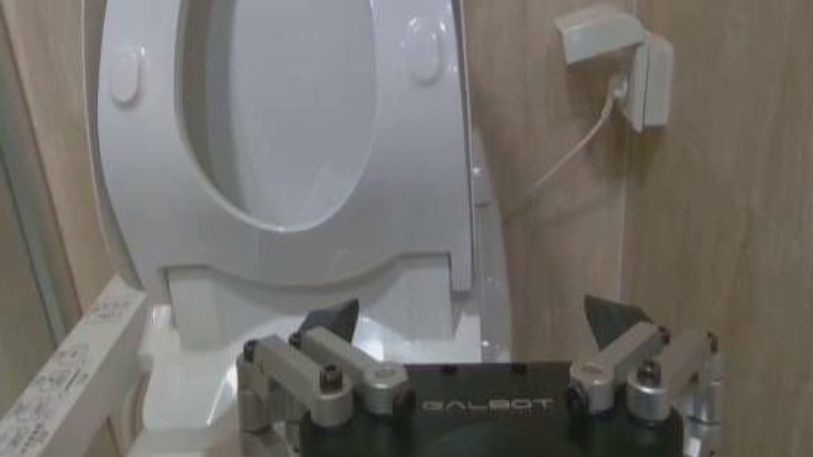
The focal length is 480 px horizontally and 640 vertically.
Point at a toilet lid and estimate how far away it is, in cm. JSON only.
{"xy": [283, 135], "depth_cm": 54.5}
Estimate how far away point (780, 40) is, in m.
0.453
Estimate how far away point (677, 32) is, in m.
0.656
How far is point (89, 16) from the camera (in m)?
0.468
